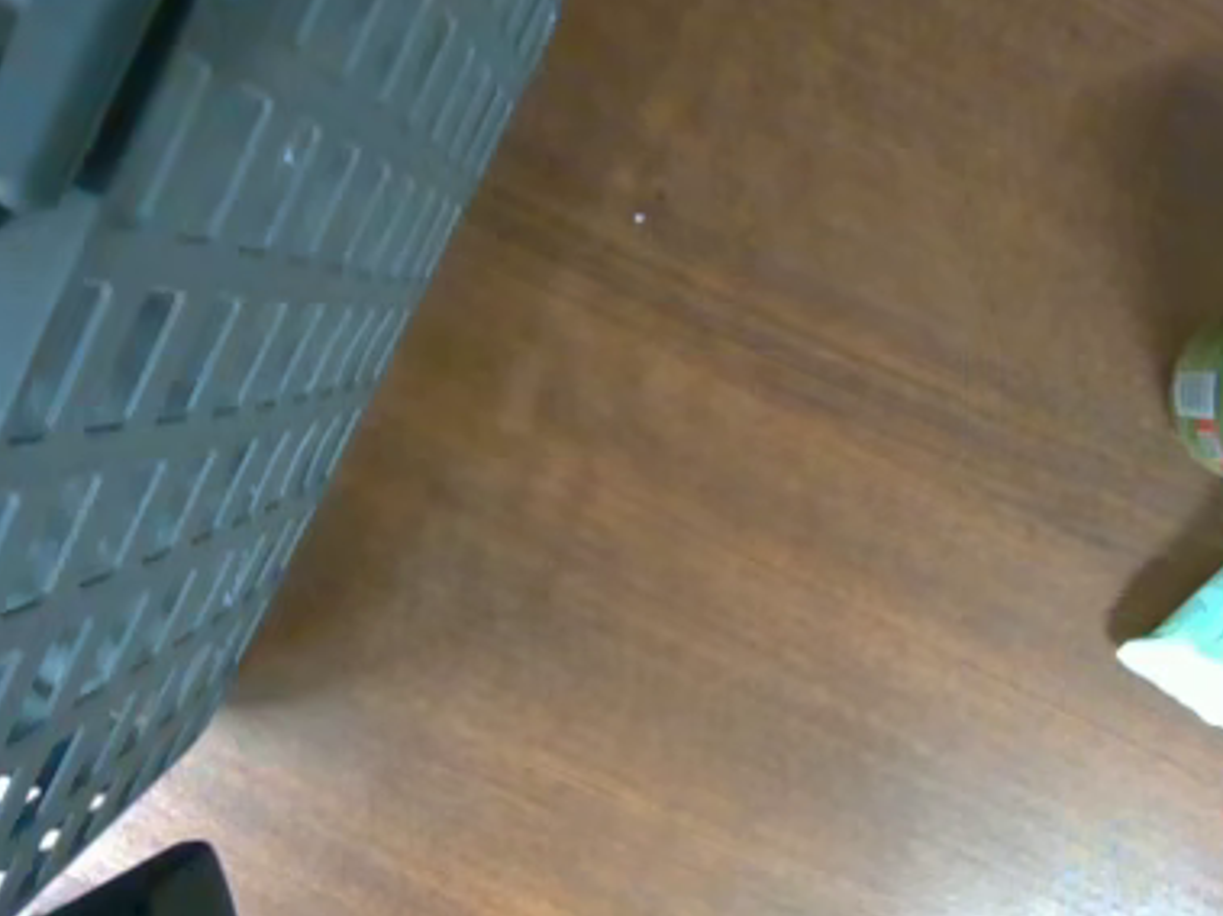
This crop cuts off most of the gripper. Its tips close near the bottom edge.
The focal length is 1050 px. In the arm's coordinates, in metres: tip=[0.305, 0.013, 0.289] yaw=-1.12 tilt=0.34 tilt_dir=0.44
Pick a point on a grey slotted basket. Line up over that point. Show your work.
Grey slotted basket: at (133, 349)
Going straight down, the gripper lands at: (755, 526)
Error right in the image ≈ -0.108 m
Error up in the image ≈ 0.053 m
Image right, in the arm's axes = (cos(yaw), sin(yaw)) = (cos(-1.12), sin(-1.12)) = (0.436, -0.900)
Image up, in the arm's axes = (-sin(yaw), cos(yaw)) = (0.900, 0.436)
Move = error right · image right + error up · image up = -0.108 · (0.436, -0.900) + 0.053 · (0.900, 0.436) = (0.001, 0.120) m
New position = tip + move = (0.305, 0.013) + (0.001, 0.120) = (0.306, 0.133) m
Length of the move = √(0.001² + 0.120²) = 0.120 m
Lined up before moving (within 0.02 m)? 0.120 ≥ 0.02, so no
